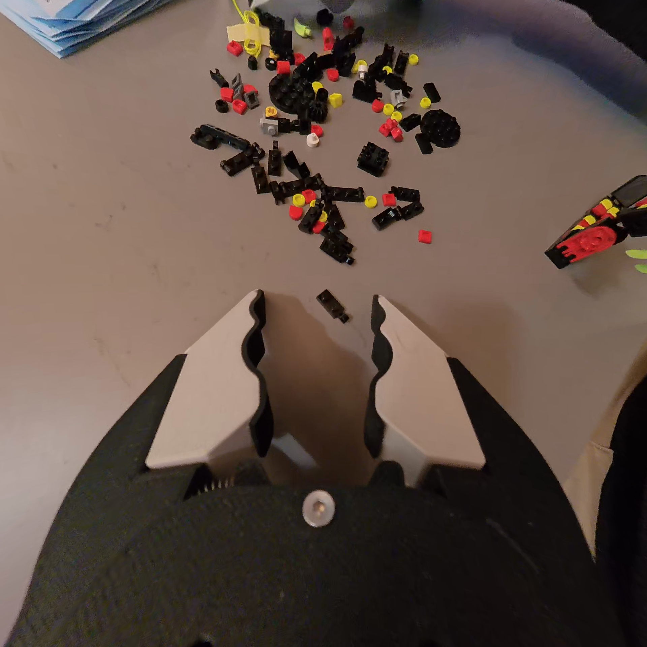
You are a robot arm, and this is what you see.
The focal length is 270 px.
Give the depth of pixel (396,444) relative to the camera. Report lengths in mm. around 68 mm
What's the range from the camera to pixel (116,367) in mm? around 131 mm
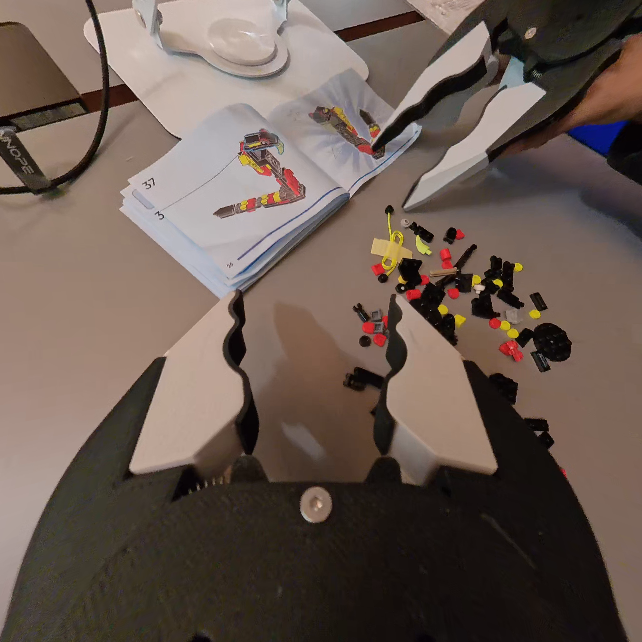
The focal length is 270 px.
Give the depth of pixel (235,36) relative to the camera. Report lengths in mm. around 251 mm
What's the range from the camera to pixel (163,76) in mm? around 228 mm
